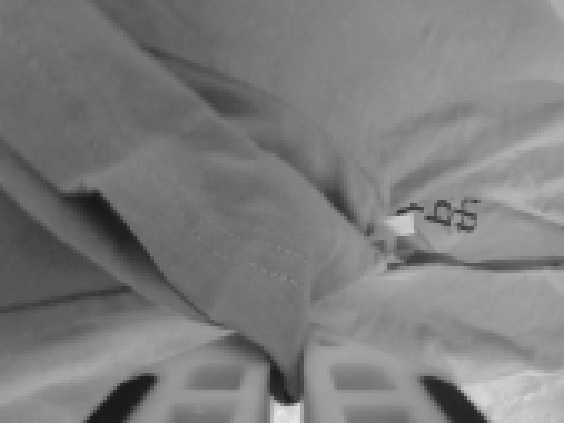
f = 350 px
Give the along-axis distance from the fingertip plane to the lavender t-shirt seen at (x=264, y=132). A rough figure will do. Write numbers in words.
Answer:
fifty-eight millimetres
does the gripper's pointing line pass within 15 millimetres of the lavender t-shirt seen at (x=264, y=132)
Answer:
no
